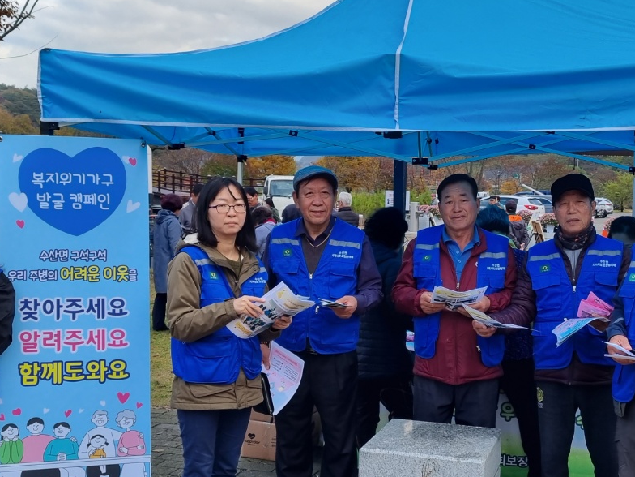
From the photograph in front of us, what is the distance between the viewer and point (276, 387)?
3720 mm

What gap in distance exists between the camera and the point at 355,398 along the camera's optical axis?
3862mm

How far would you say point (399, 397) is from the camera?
4.72 meters

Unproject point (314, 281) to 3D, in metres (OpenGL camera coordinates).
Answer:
(-0.01, -0.22, -3.78)

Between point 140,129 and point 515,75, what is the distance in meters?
2.25

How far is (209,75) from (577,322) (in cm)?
198

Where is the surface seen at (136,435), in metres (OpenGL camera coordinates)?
(-0.86, -0.94, -3.56)

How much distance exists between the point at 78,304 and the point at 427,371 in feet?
5.66

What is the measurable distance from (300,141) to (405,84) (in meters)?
2.61

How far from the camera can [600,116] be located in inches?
118

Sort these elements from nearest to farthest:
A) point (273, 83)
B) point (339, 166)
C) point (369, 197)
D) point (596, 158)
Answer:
point (273, 83) → point (596, 158) → point (369, 197) → point (339, 166)

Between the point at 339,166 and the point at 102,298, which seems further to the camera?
the point at 339,166

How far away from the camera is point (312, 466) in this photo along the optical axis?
4136 millimetres

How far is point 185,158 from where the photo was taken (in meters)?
59.0

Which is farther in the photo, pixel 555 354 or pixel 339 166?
pixel 339 166

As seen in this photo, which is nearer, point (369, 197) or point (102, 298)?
point (102, 298)

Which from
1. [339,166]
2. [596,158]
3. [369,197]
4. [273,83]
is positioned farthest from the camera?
[339,166]

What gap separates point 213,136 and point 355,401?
7.73 feet

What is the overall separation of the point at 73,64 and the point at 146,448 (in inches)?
72.3

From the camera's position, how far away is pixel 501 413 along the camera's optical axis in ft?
15.5

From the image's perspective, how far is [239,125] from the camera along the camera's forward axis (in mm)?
3440

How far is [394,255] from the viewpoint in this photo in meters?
4.34

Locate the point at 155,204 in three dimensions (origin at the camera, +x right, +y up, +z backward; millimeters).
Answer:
(-5285, 1084, -25070)
